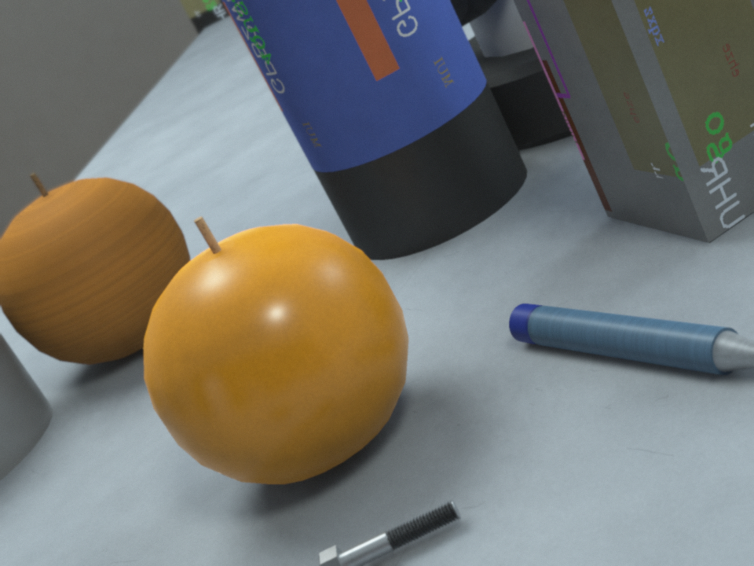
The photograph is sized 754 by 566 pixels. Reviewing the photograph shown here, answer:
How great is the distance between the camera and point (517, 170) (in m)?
0.423

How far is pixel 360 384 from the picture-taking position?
0.277 metres

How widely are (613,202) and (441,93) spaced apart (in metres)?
0.080

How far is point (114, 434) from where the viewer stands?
0.399 metres

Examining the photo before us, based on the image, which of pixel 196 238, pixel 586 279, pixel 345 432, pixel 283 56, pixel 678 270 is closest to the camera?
pixel 345 432

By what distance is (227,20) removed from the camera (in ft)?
4.806

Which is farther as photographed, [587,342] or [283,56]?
[283,56]

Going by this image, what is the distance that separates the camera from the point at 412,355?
0.342m

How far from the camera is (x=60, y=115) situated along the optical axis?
13.183ft

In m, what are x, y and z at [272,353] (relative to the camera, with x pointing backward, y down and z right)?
(-0.267, 0.017, -0.025)

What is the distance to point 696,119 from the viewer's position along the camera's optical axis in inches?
11.97

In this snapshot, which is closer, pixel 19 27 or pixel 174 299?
pixel 174 299

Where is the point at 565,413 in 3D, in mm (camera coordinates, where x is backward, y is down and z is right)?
(-274, 32, 47)

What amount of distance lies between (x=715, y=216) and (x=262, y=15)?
17.1cm

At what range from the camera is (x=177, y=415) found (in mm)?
280

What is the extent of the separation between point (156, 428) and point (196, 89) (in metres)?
0.709

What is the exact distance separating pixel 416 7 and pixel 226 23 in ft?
3.566
